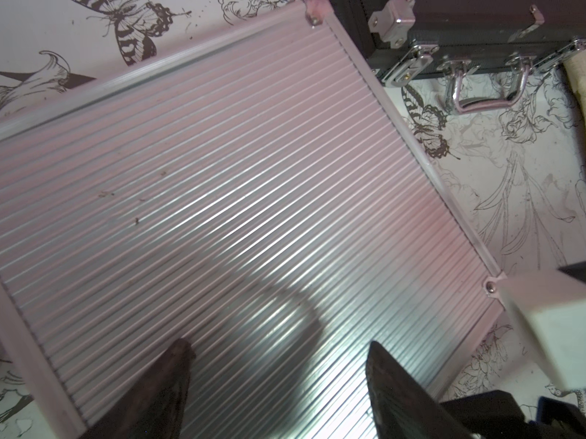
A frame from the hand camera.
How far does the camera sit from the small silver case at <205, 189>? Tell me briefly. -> From the lens, the small silver case at <205, 189> is about 118 mm away.
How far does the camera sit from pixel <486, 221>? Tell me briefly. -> From the lens, pixel <486, 221> is about 244 mm away.
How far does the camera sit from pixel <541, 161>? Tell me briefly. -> From the lens, pixel <541, 161> is about 284 mm away.
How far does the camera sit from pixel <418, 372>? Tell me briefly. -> From the lens, pixel <418, 372> is about 138 mm away.
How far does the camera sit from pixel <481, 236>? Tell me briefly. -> From the lens, pixel <481, 236> is about 240 mm away.
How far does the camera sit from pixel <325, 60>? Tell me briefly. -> From the lens, pixel <325, 60> is about 161 mm away.
